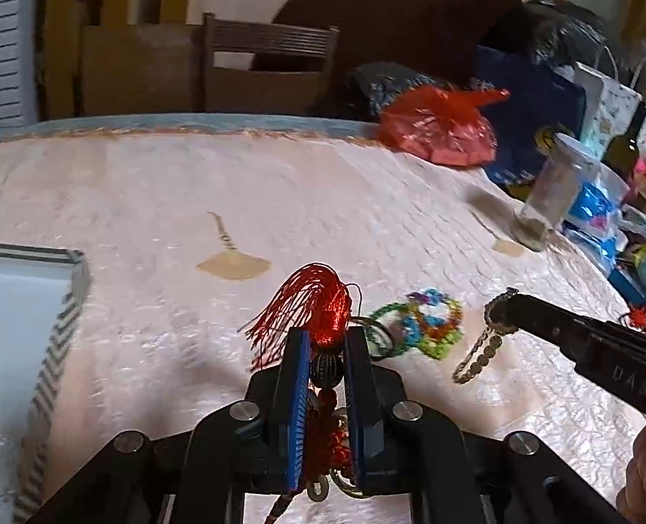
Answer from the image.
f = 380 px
How far away from the viewer does the surface at (461,56) sit?
47.7 in
I'd like the distance from the camera to the surface at (75,455).
7.4 in
What depth does the camera see the surface at (115,393) at?
9.2 in
dist the surface at (461,56) to the surface at (96,281)?
55.8 in
Can you measure the surface at (467,210) to the surface at (267,7)?
37.5 in
Can you tell how far the surface at (467,210) is from the camera?
22.1 in
Based on this photo, what's the distance between the surface at (115,393) and the surface at (478,431)?
11.3 in
Please identify which of the surface at (267,7) and the surface at (478,431) is nearest the camera.
the surface at (478,431)
